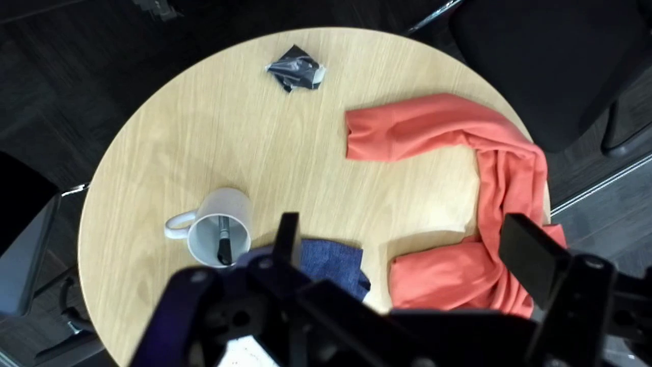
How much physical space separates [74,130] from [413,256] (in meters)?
1.226

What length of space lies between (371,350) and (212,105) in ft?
1.929

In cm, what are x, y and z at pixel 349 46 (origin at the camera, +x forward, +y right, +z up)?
(60.9, 3.4, 22.6)

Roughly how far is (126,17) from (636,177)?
7.204ft

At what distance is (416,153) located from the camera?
0.670 m

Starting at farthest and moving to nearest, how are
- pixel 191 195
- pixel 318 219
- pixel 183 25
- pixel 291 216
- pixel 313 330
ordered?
pixel 183 25 → pixel 318 219 → pixel 191 195 → pixel 291 216 → pixel 313 330

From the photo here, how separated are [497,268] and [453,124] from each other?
0.961 feet

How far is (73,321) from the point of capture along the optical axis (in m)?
1.039

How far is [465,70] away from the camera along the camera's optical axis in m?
0.653

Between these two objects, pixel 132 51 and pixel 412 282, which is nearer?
pixel 412 282

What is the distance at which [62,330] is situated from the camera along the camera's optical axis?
146.3 cm

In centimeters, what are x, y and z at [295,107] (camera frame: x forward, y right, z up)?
(62.4, -5.5, 12.9)

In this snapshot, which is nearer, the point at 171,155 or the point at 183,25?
the point at 171,155

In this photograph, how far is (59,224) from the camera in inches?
52.43

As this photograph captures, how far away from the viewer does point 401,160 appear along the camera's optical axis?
682 millimetres

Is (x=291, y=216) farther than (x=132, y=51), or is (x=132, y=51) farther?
(x=132, y=51)

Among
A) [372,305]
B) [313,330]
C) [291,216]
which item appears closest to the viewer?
[313,330]

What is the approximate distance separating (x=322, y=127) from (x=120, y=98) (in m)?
0.967

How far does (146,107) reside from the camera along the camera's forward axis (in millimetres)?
588

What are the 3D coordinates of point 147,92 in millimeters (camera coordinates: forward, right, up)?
(1287, -622, 318)

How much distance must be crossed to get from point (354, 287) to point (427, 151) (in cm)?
29.4

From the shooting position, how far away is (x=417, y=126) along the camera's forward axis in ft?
2.117

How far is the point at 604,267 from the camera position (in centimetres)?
11.2
